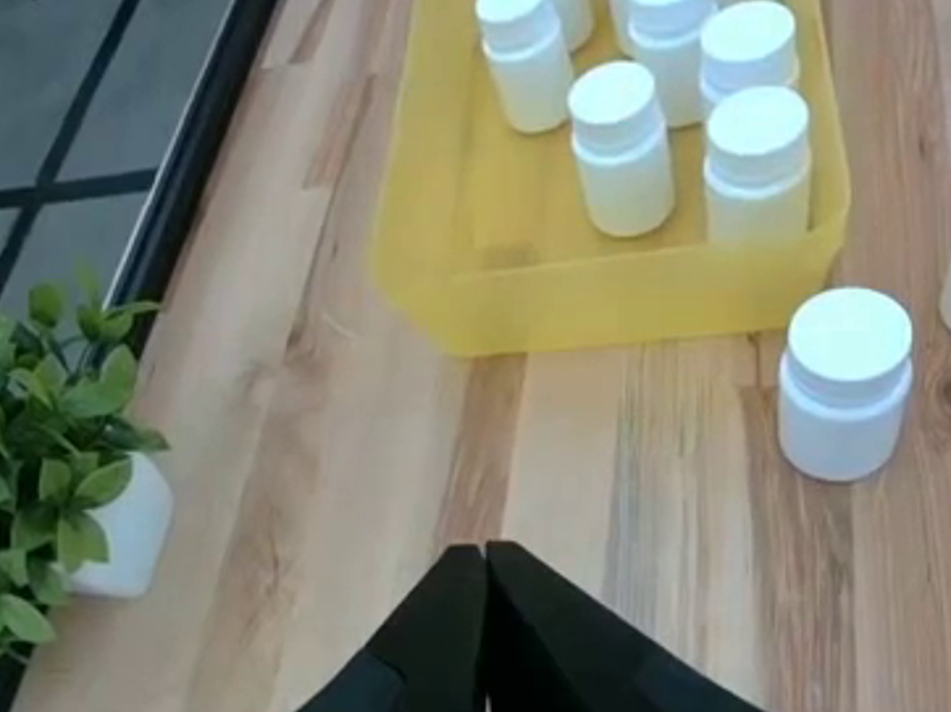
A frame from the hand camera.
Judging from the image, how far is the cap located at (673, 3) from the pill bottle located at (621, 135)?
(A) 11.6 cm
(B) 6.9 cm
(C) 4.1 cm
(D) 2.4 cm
(B)
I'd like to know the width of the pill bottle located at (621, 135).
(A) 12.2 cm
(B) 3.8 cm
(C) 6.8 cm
(B)
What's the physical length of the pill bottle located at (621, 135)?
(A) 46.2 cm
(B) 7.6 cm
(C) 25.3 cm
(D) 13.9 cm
(B)
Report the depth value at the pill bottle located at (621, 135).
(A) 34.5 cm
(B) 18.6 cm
(A)
